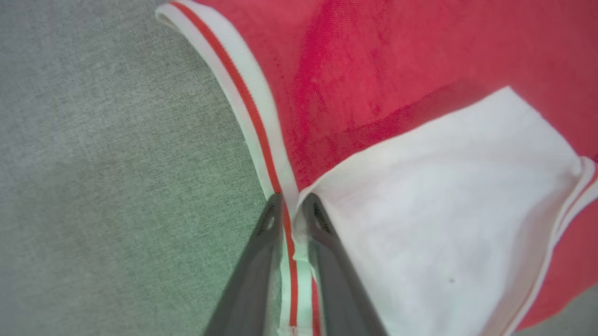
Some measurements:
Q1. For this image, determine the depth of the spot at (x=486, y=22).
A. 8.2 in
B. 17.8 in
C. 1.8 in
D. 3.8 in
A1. D. 3.8 in

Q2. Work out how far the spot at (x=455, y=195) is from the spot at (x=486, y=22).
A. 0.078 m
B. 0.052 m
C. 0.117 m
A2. A. 0.078 m

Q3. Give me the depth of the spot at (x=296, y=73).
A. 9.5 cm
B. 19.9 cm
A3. A. 9.5 cm

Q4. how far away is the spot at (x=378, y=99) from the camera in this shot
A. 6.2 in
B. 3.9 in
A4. B. 3.9 in

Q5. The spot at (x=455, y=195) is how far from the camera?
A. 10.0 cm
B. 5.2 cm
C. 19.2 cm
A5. A. 10.0 cm

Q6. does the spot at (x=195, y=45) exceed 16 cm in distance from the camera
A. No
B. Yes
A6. A. No

